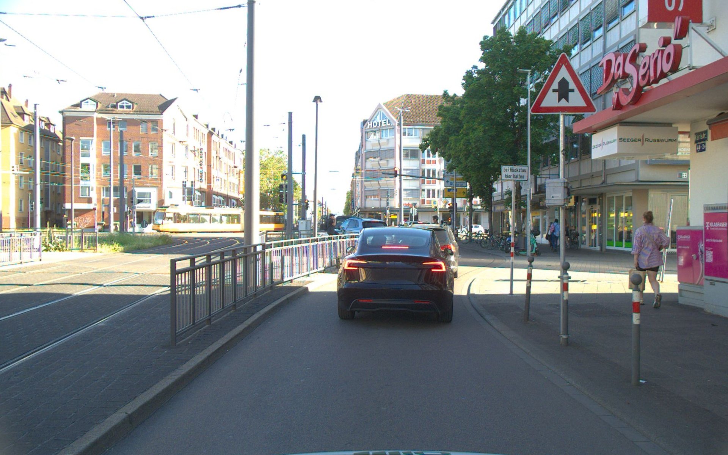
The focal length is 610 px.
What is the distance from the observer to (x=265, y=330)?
8629mm

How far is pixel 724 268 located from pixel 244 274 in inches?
308

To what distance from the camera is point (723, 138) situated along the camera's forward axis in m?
10.6

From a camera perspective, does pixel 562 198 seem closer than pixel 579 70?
No

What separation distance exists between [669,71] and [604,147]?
3.32 m

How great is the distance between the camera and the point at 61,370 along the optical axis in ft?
19.3

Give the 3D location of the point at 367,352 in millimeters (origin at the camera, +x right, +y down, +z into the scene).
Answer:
(-35, 1469, 7306)

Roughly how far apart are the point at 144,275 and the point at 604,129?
11.7 meters

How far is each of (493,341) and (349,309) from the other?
7.59ft

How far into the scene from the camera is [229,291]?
9.28 m

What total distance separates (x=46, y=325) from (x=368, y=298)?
451cm

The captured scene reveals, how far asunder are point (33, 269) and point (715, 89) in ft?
57.8

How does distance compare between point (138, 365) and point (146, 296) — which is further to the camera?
point (146, 296)

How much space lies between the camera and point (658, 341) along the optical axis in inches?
306

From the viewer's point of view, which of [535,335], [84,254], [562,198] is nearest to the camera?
[535,335]

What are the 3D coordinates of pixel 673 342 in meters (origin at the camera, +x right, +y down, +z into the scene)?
(3.81, 1.42, 7.70)

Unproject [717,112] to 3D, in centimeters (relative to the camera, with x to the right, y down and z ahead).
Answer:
(614, -187, 1082)

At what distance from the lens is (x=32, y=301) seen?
1085 cm

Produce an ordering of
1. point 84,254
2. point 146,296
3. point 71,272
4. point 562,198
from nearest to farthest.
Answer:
point 146,296 → point 71,272 → point 84,254 → point 562,198

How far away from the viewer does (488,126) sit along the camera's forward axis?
105ft

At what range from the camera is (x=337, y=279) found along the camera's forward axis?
1588cm

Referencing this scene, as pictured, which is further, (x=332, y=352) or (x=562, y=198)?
(x=562, y=198)

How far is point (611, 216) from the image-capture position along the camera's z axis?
106 ft
